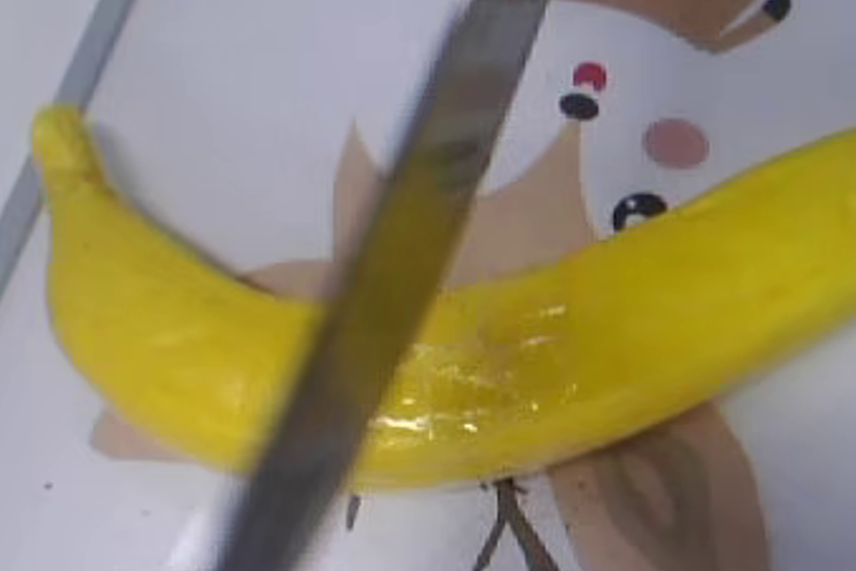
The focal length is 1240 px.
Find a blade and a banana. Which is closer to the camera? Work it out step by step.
Blade: at (412, 233), depth ≈ 25.0 cm
Banana: at (546, 365), depth ≈ 21.3 cm
Compare the depths: 21.3 < 25.0
Closer to the camera: banana
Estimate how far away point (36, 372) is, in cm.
26.0
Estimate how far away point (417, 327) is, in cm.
22.0
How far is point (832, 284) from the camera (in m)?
0.215
